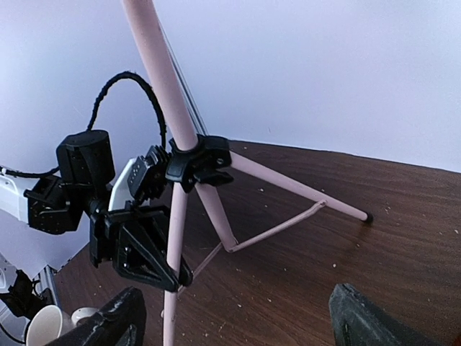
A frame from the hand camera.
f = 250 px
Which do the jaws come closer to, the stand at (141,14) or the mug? stand
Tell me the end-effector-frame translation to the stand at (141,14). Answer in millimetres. left by 67; up by 133; forward by 109
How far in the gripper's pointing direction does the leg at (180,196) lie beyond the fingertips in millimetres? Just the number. 126
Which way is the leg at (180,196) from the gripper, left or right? left
